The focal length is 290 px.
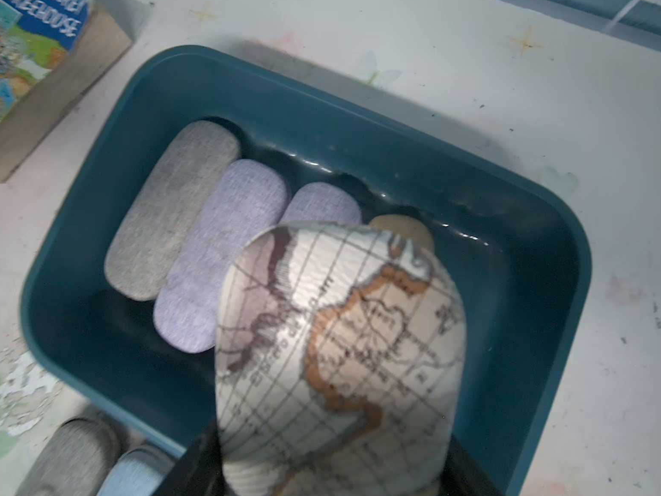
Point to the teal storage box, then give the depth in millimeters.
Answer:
[300, 106], 224 millimeters

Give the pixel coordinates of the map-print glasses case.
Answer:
[340, 342]

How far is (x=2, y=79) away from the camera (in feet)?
0.877

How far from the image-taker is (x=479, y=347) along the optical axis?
25.6cm

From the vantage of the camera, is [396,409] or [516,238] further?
[516,238]

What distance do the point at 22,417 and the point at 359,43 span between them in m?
0.476

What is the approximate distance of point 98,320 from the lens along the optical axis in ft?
0.763

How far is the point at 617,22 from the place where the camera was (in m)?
0.322

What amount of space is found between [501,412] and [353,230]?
0.688 ft

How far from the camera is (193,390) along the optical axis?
227 millimetres

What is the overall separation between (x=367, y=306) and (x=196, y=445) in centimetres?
5.4

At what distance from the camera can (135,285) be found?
0.756 feet

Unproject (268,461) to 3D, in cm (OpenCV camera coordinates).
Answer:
(-1.4, 4.6, 6.4)

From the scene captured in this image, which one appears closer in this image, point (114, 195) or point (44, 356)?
point (44, 356)

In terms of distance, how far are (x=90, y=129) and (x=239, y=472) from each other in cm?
37.3

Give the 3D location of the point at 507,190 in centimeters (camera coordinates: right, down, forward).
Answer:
(12.7, -3.8, 21.8)

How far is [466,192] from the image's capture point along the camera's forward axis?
0.787 feet

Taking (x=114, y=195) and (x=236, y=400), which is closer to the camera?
(x=236, y=400)

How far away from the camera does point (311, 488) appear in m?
0.063
